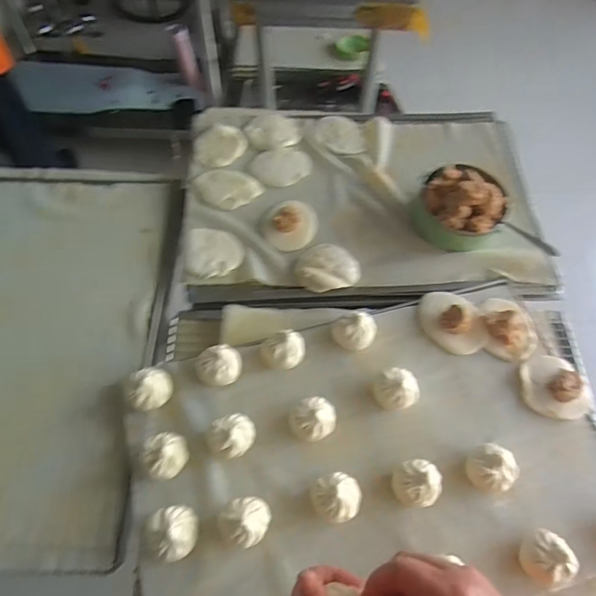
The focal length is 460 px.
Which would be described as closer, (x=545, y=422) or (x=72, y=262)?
(x=545, y=422)

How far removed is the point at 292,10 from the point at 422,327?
953 mm

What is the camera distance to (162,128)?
6.337ft

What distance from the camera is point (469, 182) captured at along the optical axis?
0.697 meters

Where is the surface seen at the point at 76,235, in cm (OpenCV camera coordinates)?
(-35.5, -9.9, 75.0)

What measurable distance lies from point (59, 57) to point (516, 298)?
2452 millimetres

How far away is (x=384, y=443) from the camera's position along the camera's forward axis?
1.885ft

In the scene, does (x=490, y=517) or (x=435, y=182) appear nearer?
(x=490, y=517)

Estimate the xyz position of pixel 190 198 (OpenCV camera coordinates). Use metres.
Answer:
(-0.180, -0.167, 0.776)

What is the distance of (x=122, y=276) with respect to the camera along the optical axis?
716 millimetres

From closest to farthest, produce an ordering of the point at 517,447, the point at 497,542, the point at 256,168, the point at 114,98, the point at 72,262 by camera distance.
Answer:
the point at 497,542 < the point at 517,447 < the point at 72,262 < the point at 256,168 < the point at 114,98

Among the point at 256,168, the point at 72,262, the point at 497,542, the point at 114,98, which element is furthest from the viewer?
the point at 114,98

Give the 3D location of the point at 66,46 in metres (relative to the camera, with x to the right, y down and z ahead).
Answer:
(-1.069, -1.160, 2.175)

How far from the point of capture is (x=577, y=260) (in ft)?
6.768

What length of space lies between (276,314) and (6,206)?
1.623 feet

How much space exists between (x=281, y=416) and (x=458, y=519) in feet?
0.808

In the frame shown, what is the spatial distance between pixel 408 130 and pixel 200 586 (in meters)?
0.808

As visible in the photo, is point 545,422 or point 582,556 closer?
point 582,556

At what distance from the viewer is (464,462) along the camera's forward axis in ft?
1.841

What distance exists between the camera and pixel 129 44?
2.230 m

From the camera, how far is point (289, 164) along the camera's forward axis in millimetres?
823

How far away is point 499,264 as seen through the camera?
736 mm

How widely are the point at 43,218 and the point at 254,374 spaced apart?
0.453m
